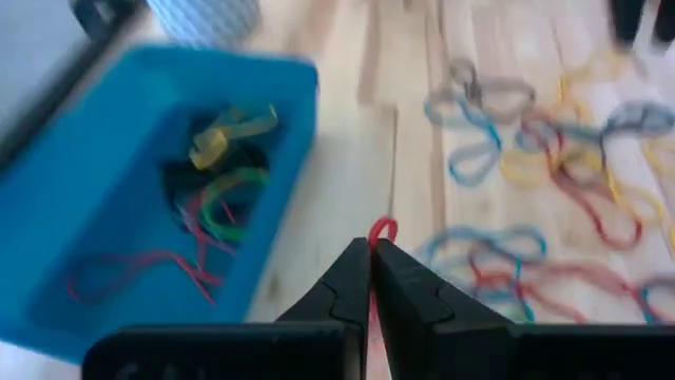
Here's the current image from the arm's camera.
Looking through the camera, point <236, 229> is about 272 mm away.
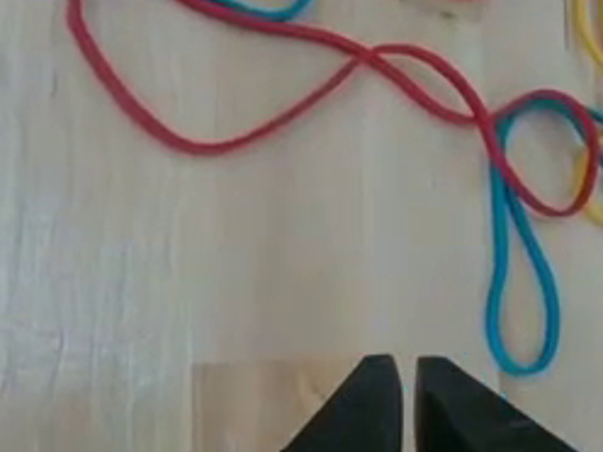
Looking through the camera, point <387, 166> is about 197 mm away.
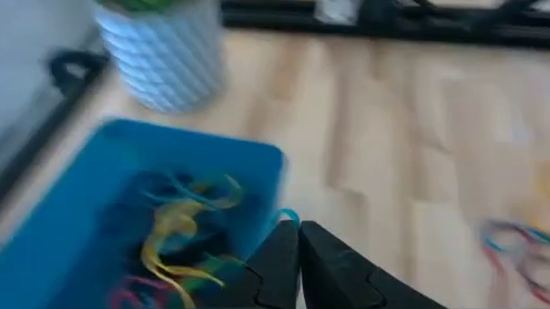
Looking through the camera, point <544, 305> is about 279 mm away.
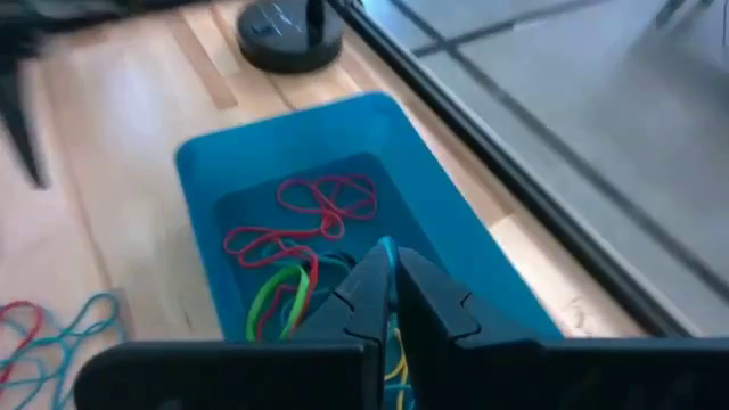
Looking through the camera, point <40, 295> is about 272 mm away.
